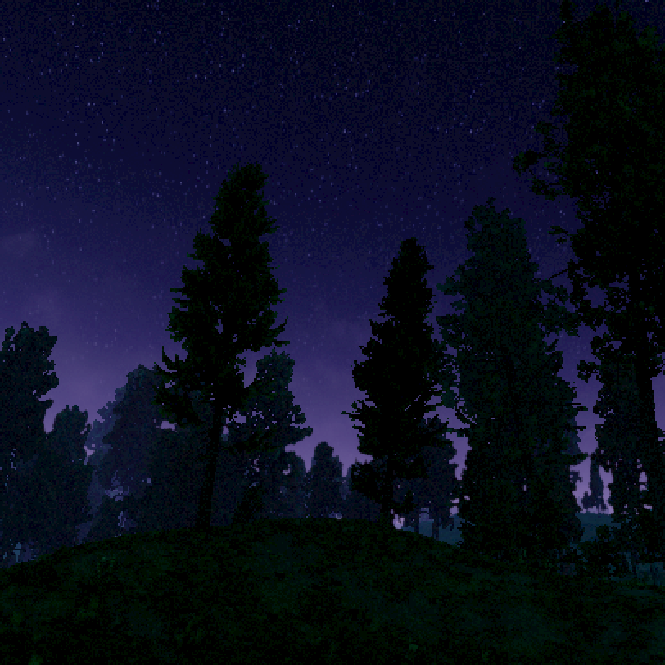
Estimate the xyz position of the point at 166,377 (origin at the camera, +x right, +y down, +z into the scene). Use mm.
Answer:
(-6549, 1821, 21795)

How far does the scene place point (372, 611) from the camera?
14.6 metres

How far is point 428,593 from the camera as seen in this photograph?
1587 centimetres

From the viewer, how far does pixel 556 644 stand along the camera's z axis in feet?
42.6

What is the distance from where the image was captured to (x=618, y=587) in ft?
60.2

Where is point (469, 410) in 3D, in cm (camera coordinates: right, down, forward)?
(2045, 1149, 7561)

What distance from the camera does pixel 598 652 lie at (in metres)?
12.5

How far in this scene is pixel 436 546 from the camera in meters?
20.3

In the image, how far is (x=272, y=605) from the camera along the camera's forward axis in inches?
556

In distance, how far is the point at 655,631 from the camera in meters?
13.4

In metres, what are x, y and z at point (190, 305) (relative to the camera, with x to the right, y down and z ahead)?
(-5.61, -1.09, 21.89)

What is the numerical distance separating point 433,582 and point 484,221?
6551 centimetres

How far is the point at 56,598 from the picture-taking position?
1286cm

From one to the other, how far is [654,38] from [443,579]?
126ft
